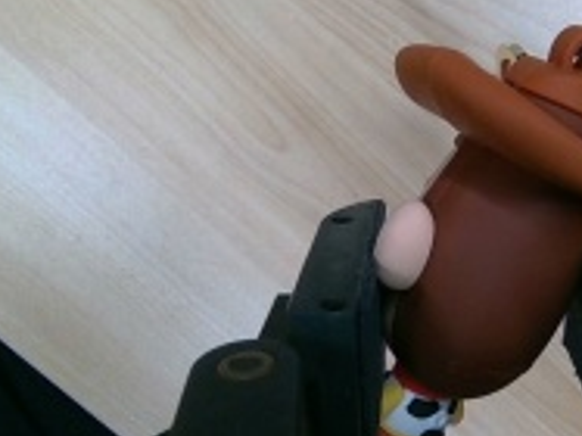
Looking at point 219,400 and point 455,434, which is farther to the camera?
point 455,434

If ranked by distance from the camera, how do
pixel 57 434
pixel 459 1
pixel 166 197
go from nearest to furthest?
pixel 459 1 → pixel 166 197 → pixel 57 434

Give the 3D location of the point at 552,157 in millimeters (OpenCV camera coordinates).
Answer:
(31, -7, 77)

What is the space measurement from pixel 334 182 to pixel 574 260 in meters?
0.193

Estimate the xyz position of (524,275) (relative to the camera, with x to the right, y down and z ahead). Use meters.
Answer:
(0.030, 0.008, 0.085)

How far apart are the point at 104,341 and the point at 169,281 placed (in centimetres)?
3.6

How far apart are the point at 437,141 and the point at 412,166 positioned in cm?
1.4

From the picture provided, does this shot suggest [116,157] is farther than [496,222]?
Yes

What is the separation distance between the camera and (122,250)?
0.960 feet

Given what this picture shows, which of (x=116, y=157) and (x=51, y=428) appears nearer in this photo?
(x=116, y=157)

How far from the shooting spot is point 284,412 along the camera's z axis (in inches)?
2.59

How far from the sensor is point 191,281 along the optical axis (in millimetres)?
288

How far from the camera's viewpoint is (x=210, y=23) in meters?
0.284

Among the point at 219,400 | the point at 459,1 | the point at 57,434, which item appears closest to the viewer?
the point at 219,400

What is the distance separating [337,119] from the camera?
0.909 ft

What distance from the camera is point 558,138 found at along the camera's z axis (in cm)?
7.7

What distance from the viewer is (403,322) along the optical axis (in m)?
0.092

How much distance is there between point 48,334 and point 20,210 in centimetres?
5.2

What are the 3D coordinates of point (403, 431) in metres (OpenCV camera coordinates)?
(0.016, 0.030, 0.092)

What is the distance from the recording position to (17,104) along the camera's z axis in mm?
298

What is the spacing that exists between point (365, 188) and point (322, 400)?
203 millimetres

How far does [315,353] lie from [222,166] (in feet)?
0.700

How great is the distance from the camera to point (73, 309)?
297 millimetres
